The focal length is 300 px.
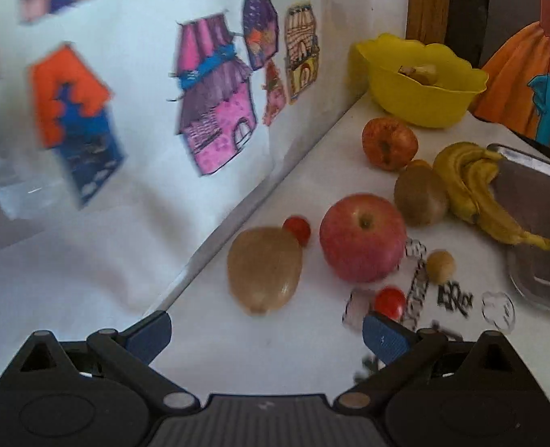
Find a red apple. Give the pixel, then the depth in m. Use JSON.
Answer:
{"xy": [362, 237], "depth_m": 0.207}

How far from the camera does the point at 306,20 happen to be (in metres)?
0.248

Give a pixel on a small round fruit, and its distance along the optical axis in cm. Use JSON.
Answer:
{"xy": [440, 266], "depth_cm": 22.1}

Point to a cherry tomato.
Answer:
(296, 230)

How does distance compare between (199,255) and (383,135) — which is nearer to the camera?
(199,255)

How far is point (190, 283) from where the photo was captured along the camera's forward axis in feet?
0.764

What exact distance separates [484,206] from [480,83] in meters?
0.242

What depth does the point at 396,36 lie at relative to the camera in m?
0.424

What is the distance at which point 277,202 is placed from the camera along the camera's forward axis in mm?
298

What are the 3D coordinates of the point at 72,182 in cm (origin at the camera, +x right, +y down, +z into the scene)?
(-9.5, -2.1, 11.7)

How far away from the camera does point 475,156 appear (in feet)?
1.039

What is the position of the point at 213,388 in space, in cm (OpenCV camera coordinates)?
(-4.2, 11.1, 17.8)

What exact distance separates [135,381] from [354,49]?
0.504 m

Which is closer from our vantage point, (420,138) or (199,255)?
(199,255)

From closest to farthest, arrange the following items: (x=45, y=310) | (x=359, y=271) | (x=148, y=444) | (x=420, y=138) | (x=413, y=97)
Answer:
(x=148, y=444) → (x=45, y=310) → (x=359, y=271) → (x=413, y=97) → (x=420, y=138)

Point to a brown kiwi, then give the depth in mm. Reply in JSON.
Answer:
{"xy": [420, 196], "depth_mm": 252}

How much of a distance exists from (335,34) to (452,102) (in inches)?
7.19

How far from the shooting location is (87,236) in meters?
0.133

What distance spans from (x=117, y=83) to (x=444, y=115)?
1.374ft

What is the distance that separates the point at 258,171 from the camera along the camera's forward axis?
0.843 ft

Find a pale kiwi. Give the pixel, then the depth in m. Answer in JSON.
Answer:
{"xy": [264, 270], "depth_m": 0.203}

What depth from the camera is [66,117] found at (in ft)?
0.332
